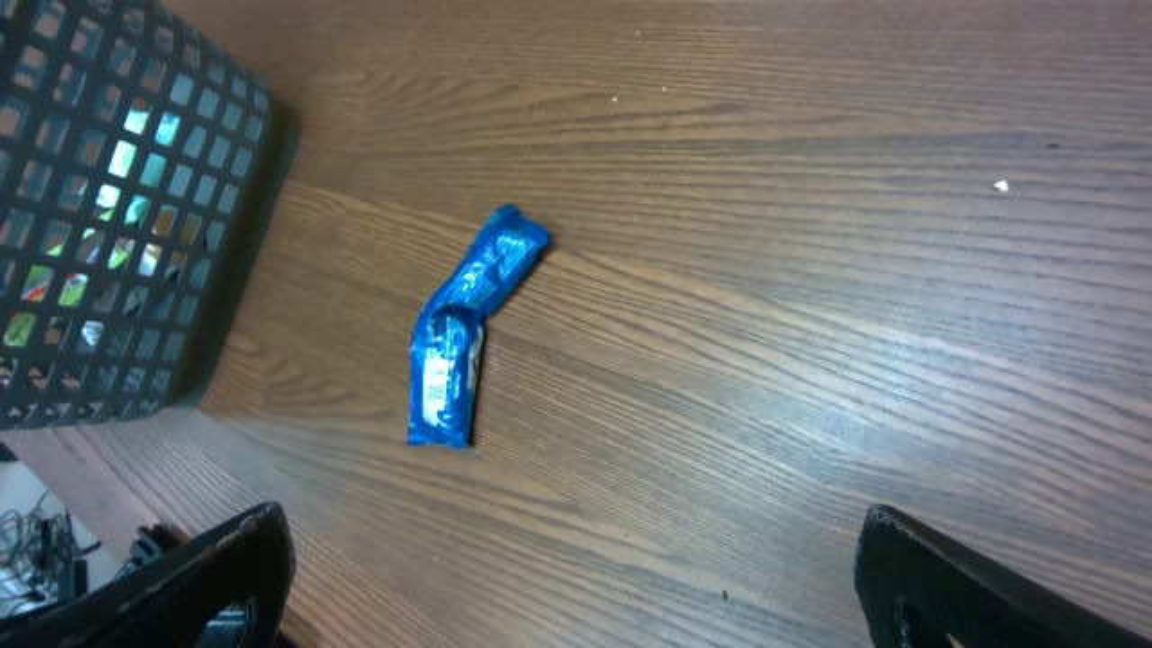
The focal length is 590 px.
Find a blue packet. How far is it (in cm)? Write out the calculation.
Pixel: (510, 242)
Edge pixels: (417, 443), (513, 206)
Span in the image = √((513 - 417)² + (443 - 206)²) = 256 px
Physical span ≈ 19.2 cm
Distance from the camera = focal length · physical span / span in the image = 590 · 19.2 / 256 = 44.2 cm
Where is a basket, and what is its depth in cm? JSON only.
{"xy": [150, 135], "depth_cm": 46.7}
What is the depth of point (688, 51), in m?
0.410
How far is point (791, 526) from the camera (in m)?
0.323
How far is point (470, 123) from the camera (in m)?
0.492
